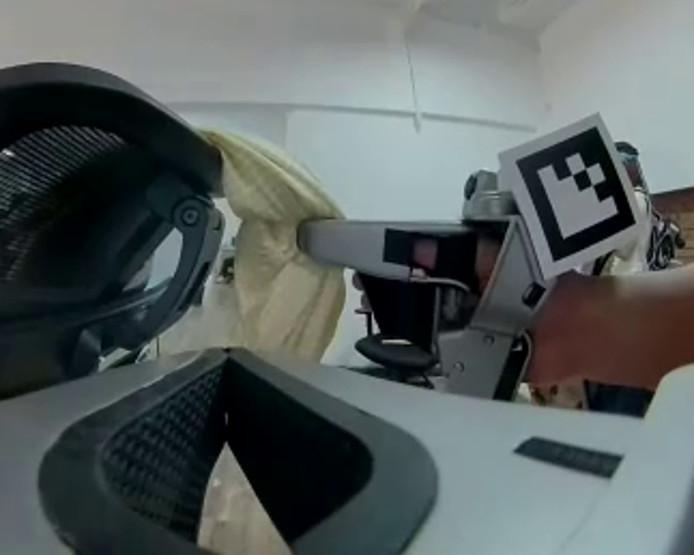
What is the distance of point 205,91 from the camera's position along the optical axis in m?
2.27

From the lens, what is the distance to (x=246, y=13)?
220.8cm

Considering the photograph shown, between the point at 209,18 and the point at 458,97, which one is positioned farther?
the point at 458,97

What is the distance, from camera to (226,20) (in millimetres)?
2179

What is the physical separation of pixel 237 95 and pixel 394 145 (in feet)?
4.67

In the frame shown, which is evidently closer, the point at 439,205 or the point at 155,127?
the point at 155,127

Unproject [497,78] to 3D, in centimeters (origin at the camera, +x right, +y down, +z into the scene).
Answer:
(158.1, -176.1, 285.3)

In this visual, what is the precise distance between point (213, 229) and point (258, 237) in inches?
1.32

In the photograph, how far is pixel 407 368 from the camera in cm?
218.4

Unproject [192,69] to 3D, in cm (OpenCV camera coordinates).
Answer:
(-125.5, -180.2, 220.5)

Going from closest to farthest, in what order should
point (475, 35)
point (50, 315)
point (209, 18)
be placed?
point (50, 315)
point (209, 18)
point (475, 35)

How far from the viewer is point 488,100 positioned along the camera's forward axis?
2.86 m

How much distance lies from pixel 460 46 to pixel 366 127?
51.95 inches

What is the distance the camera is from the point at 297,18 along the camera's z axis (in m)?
2.33

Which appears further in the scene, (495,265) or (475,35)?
(475,35)

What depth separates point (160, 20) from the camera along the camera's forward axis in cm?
201.4

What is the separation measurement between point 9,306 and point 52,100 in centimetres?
12.4

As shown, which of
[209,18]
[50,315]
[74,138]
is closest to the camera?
[74,138]

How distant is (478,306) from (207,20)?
3260mm

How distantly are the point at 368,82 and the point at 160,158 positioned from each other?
291.2 centimetres

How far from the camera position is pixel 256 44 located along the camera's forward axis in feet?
7.52

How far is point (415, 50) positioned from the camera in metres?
2.62

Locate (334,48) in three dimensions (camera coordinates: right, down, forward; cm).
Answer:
(1.9, -196.8, 245.5)
